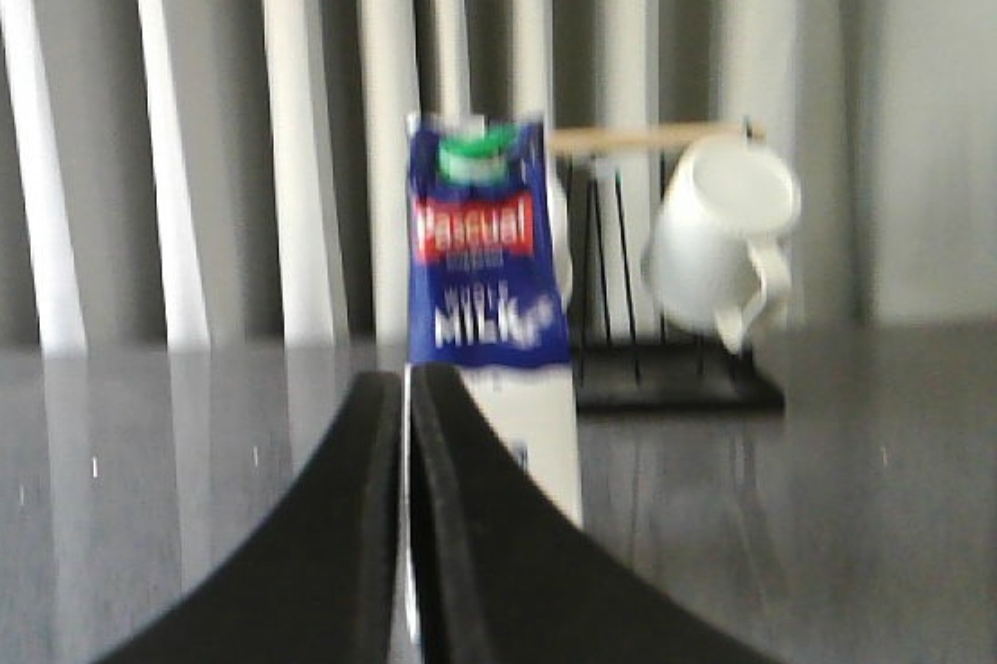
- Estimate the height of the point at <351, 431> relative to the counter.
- 7.7 inches
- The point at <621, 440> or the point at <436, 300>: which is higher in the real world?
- the point at <436, 300>
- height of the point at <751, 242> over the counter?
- 4.9 inches
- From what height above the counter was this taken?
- 9.2 inches
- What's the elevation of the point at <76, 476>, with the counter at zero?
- 0.0 inches
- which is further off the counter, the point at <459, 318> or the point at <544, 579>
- the point at <544, 579>
